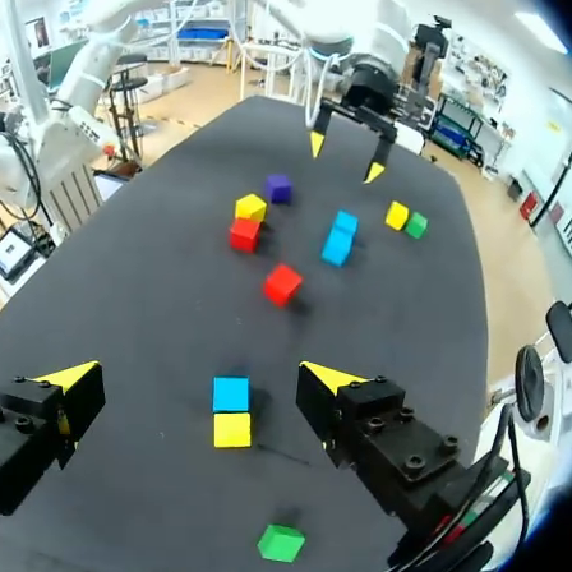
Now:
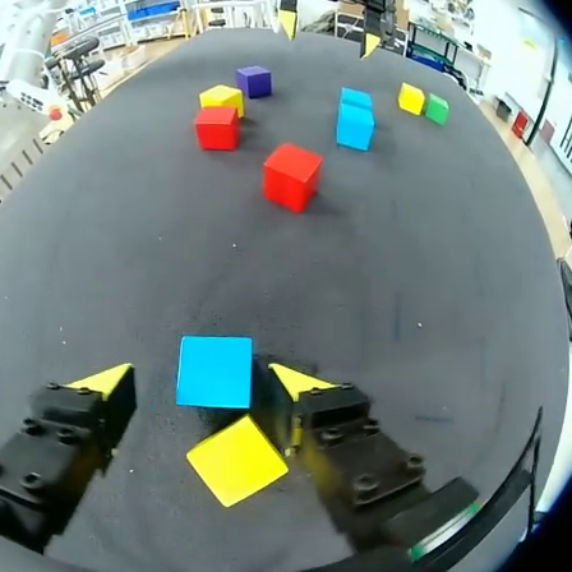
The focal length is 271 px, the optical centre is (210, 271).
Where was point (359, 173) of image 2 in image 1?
[328, 284]
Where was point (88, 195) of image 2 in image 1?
[148, 261]
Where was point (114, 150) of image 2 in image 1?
[167, 225]
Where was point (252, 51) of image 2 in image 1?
[284, 140]
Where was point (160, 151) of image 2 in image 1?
[201, 239]
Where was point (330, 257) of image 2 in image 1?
[291, 339]
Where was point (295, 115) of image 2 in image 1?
[299, 227]
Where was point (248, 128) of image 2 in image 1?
[265, 233]
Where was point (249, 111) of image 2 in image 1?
[268, 215]
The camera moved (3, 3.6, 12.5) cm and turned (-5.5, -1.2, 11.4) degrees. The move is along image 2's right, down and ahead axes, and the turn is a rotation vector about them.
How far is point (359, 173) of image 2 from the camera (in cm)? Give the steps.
In image 1: (328, 284)
Lens distortion: too large to triangulate
Depth ≈ 18.4 cm
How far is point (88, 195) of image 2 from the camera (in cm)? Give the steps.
In image 1: (148, 261)
Lens distortion: too large to triangulate
Depth ≈ 21.2 cm
